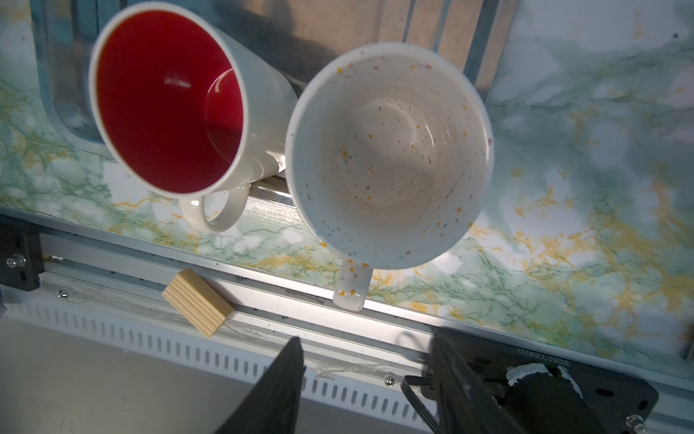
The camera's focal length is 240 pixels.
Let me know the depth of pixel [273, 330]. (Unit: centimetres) 24.7 cm
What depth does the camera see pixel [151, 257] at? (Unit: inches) 9.6 in
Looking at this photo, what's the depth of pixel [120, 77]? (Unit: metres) 0.128 m
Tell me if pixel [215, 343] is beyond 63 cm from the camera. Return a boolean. false
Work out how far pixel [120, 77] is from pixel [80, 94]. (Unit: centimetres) 14.4 cm
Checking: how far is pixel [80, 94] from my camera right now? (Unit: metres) 0.208 m
